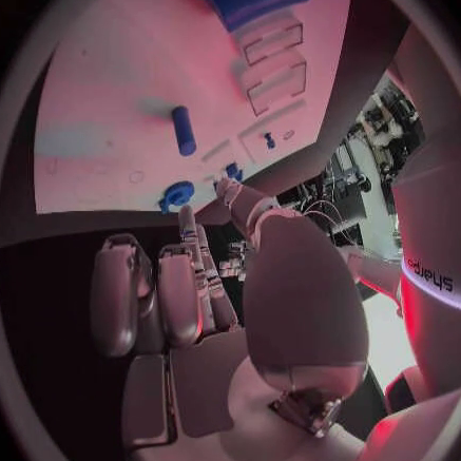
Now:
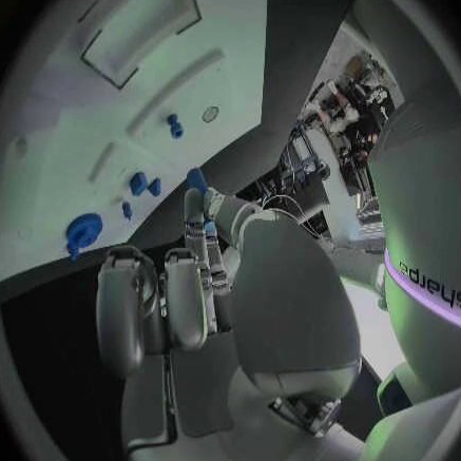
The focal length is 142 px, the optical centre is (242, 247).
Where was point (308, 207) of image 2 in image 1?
[346, 217]
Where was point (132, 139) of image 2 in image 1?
[239, 141]
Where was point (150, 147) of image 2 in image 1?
[248, 148]
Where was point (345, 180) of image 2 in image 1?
[385, 197]
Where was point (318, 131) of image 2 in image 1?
[361, 142]
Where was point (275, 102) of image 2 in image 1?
[329, 129]
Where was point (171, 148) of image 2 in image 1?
[258, 151]
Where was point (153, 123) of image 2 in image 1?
[256, 135]
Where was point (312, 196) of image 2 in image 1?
[351, 207]
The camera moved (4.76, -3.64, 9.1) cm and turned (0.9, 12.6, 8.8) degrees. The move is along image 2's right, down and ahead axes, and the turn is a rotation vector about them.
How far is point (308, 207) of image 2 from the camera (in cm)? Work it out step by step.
Same point in image 1: (346, 217)
Lens distortion: too large to triangulate
Depth by eye ~ 145.0 cm
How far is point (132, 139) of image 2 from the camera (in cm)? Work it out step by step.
Same point in image 1: (239, 141)
Lens distortion: too large to triangulate
Depth by eye ~ 10.4 cm
